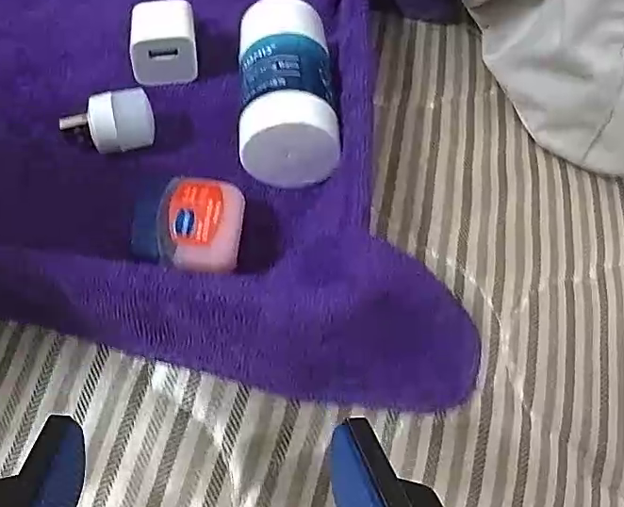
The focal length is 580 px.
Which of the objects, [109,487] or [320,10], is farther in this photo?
[320,10]

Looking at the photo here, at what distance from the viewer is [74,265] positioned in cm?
15.2

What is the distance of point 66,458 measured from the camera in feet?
0.320

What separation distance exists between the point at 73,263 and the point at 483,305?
0.140 meters

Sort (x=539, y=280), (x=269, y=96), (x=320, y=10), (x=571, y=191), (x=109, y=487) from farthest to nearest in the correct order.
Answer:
(x=320, y=10), (x=571, y=191), (x=539, y=280), (x=269, y=96), (x=109, y=487)

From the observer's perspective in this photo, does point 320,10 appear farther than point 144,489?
Yes

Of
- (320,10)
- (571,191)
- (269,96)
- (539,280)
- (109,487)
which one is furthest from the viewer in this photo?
(320,10)

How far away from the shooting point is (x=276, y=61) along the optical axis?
202 mm

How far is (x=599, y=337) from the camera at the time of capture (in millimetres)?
203

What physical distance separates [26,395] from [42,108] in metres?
0.127

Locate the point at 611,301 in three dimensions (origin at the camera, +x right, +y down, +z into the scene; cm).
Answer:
(12.2, 1.7, 21.2)

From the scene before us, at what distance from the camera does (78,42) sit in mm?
251

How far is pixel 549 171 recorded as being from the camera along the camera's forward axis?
24.5cm

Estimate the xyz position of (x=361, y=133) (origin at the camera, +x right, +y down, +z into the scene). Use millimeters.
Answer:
(17, -40, 192)

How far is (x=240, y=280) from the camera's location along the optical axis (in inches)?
6.06

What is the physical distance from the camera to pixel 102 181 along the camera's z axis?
208 mm

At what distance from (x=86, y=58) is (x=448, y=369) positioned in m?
0.205

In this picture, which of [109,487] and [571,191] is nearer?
[109,487]

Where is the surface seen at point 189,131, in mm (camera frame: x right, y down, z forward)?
(-48, -49, 225)

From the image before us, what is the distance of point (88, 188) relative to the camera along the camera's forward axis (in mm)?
206

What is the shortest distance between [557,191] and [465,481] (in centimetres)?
13.3

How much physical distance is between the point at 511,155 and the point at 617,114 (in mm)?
54

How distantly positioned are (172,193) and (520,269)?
13.2 centimetres
